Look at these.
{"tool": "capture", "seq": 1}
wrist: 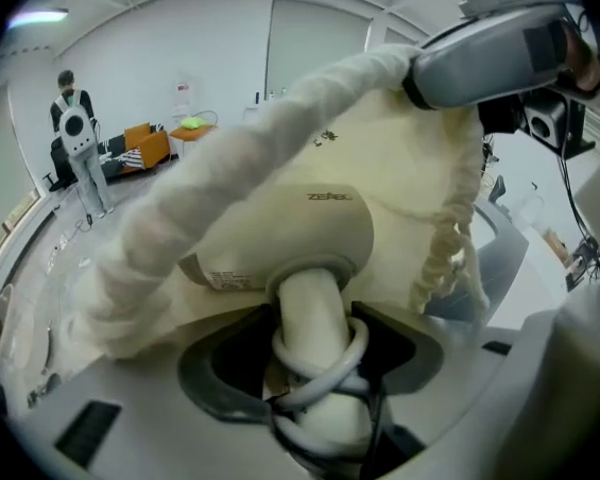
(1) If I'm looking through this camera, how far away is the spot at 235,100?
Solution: Roughly 1.75 m from the viewpoint.
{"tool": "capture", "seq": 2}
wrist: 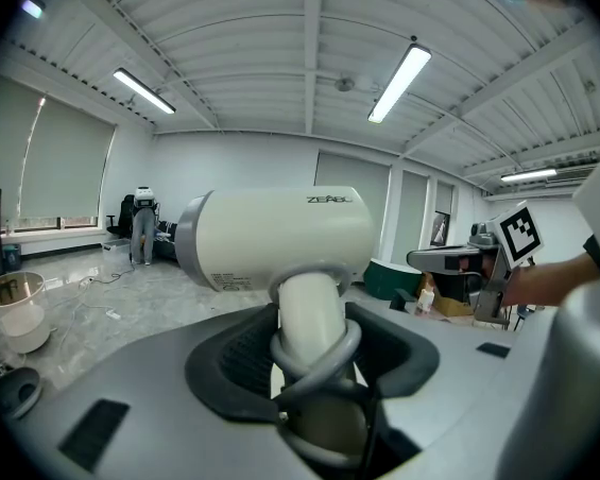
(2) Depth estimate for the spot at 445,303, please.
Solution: I'd say 1.88 m.
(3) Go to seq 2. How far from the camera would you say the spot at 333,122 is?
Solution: I'd say 2.25 m.
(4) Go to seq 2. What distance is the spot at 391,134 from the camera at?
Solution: It's 2.19 m away.
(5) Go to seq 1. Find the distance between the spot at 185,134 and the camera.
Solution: It's about 1.36 m away.
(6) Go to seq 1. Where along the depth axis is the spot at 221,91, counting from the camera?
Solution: 1.61 m.
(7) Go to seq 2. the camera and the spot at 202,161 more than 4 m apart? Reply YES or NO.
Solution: NO.
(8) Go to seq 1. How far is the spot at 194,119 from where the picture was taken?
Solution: 1.40 m from the camera.
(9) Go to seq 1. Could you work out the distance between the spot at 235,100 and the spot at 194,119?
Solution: 0.76 m or so.
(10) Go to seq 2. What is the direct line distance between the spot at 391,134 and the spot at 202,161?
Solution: Best guess: 3.64 m.
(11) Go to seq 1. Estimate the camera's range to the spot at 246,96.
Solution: The camera is 1.74 m from the spot at 246,96.
